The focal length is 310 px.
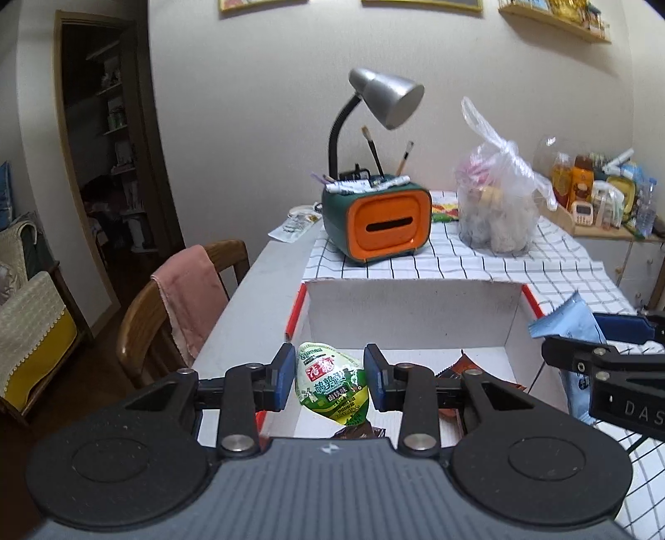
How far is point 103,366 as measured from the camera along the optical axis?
1356mm

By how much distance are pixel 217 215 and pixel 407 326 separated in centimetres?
89.8

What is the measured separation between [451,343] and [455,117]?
0.765m

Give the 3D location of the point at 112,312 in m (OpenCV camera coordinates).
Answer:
(-1.493, 0.246, 1.762)

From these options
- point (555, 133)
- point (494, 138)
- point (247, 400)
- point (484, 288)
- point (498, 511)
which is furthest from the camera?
point (555, 133)

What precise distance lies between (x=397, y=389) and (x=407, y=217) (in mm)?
526

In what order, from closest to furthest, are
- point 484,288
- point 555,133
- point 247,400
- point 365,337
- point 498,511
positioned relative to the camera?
point 498,511 < point 247,400 < point 484,288 < point 365,337 < point 555,133

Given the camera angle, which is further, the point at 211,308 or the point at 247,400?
the point at 211,308

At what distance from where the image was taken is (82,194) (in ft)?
8.191

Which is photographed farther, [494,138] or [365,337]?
[494,138]

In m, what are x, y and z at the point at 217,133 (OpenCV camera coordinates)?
(-0.373, -0.476, 0.915)

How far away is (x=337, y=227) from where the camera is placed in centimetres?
58.1

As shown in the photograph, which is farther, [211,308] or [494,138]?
[211,308]

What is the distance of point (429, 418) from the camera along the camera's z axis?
0.224ft

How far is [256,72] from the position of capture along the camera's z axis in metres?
0.804

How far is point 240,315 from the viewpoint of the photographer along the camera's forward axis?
502 mm

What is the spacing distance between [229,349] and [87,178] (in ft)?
10.877

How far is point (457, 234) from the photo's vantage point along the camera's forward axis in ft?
2.294

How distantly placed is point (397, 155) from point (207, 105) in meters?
0.651

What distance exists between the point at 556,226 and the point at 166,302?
0.994 metres

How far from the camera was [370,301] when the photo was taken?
374mm

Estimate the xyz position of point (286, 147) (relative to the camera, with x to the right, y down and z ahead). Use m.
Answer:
(-0.133, -0.410, 0.926)

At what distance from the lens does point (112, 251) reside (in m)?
2.734
